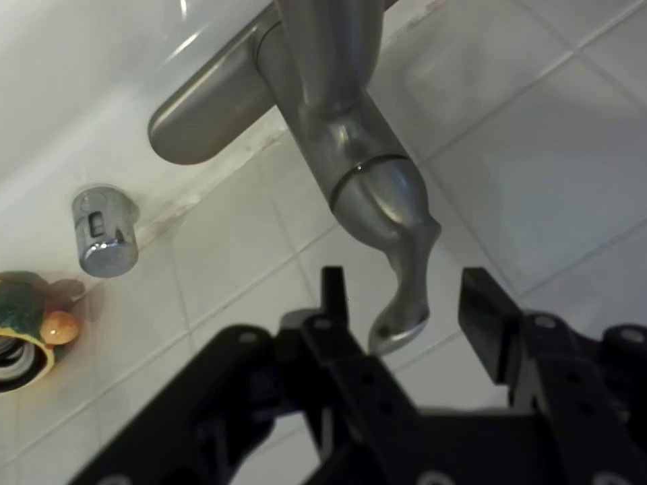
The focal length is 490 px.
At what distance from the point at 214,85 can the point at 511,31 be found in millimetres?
207

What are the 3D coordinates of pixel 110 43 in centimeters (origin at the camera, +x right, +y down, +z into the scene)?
(-15.9, -14.9, 36.7)

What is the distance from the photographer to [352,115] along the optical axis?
0.256 meters

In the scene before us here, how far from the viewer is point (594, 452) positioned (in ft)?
0.246

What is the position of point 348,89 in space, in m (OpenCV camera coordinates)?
(0.011, -0.065, 0.210)

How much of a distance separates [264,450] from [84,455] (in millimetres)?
187

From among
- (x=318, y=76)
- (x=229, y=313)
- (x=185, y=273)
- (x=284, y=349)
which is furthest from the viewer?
(x=185, y=273)

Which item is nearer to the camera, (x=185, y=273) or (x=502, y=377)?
(x=502, y=377)

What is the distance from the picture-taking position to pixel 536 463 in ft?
0.275

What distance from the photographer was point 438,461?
7.3 centimetres

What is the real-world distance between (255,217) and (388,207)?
183 millimetres

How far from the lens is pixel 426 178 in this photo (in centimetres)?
32.8

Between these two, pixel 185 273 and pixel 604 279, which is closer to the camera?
pixel 604 279

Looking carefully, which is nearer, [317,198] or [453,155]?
[453,155]

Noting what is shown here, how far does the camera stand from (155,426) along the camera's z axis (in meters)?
0.089

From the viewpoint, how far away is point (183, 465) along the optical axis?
0.082 meters

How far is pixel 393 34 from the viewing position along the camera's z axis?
0.378m

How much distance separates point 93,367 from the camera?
1.458 ft

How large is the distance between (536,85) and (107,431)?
1.353ft

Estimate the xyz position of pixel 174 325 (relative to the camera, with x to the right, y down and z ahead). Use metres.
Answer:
(-0.125, 0.070, 0.411)

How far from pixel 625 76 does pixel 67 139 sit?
14.54 inches

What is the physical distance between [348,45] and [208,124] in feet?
0.761

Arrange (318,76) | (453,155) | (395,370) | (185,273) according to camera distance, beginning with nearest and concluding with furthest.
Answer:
(318,76), (395,370), (453,155), (185,273)
